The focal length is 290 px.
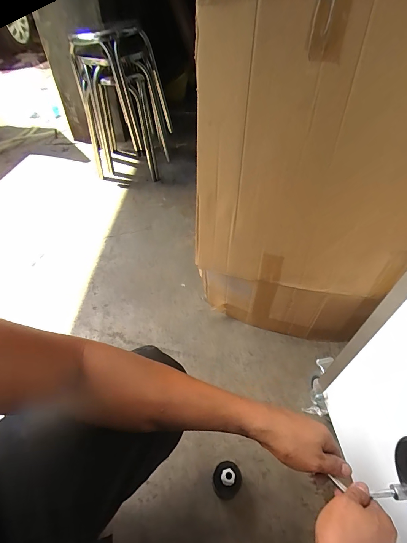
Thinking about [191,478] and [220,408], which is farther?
[191,478]

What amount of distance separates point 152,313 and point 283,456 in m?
0.654

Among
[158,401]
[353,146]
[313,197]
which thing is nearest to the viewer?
[158,401]

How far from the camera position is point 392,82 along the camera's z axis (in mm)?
475

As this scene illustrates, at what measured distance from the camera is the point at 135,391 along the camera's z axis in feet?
1.120

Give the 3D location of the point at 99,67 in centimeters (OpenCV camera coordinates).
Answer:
(-39.3, -76.7, 108.8)

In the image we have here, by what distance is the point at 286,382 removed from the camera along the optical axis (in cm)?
80.8

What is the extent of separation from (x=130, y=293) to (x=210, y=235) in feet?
1.355

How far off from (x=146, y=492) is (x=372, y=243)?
2.421 ft

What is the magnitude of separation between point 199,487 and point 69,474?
36.4 centimetres

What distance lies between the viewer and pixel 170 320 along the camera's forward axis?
3.032 ft

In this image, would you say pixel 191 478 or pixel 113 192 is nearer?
pixel 191 478

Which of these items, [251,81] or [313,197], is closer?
[251,81]

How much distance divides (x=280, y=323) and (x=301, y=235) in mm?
315

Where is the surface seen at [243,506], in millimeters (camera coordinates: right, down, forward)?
(85, 496, 610)

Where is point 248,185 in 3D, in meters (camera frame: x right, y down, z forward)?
(0.099, -0.188, 0.630)

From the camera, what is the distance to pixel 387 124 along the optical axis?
50.7cm

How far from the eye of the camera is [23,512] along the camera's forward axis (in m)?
0.367

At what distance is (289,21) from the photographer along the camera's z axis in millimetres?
451

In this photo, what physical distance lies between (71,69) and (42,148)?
0.589 meters

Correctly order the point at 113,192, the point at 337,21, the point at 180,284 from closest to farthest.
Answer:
1. the point at 337,21
2. the point at 180,284
3. the point at 113,192

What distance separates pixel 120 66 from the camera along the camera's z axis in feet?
3.548

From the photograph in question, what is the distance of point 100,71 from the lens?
1097 millimetres
